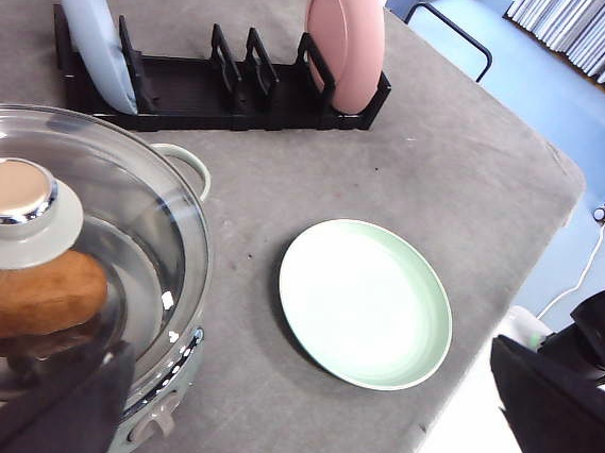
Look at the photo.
1. With the gripper fingers opening to 0.09 meters, is the plate @ 366,306 narrow enough to fit between them? Write 1 for yes and 0 for no.
0
2. Can you tell whether the plate @ 366,306 is farther from the camera or closer to it than the orange-brown potato @ 54,296?
farther
3. Which way does the black rack @ 219,91 have to go in the picture to reach the plate @ 366,306? Up or down?
down
4. Toward the black rack @ 219,91: must the orange-brown potato @ 54,296 shift left or right in the frame?
right
5. Which side of the image would the orange-brown potato @ 54,296 move toward on its way to the plate @ 366,306, the left or the right?
right
6. Down or up in the picture: which way must the black rack @ 219,91 go to end up at the orange-brown potato @ 54,296?
down
7. Compared with the black rack @ 219,91, is the orange-brown potato @ 54,296 closer to the camera or farther from it?
closer
